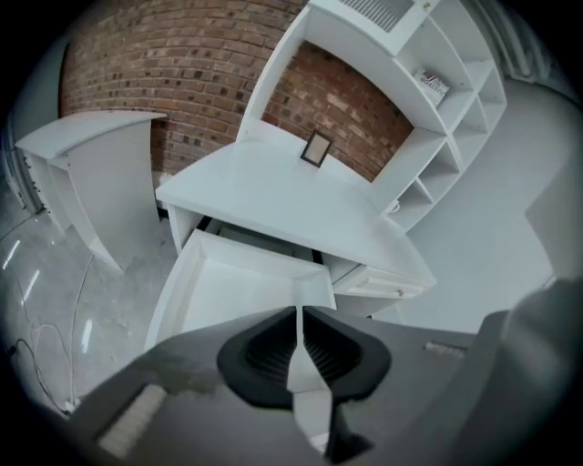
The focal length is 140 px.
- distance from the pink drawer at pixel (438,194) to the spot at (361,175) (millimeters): not in frame
- straight-line distance the spot at (237,197) to the spot at (173,211) (millimeters): 108
- distance from camera to the spot at (214,306) (millimeters): 224
